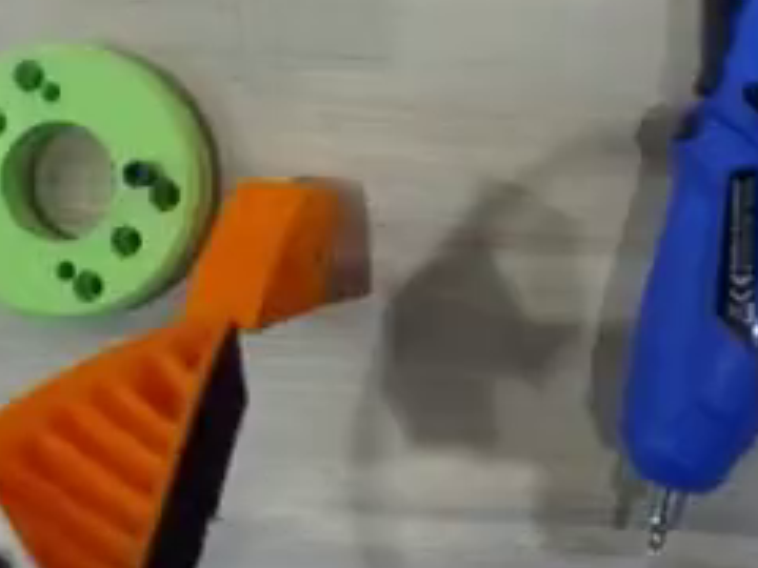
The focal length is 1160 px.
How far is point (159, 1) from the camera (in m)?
0.38
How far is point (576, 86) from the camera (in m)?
0.37
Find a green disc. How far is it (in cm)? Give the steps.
Pixel: (45, 86)
Opposite edges: (71, 45), (71, 313)
Apparent size = 313 - 45 = 268 px
Physical size ≈ 8.5 cm
Depth = focal length * physical size / apparent size = 1160 * 8.5 / 268 = 36.8 cm
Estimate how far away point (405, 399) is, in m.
0.38
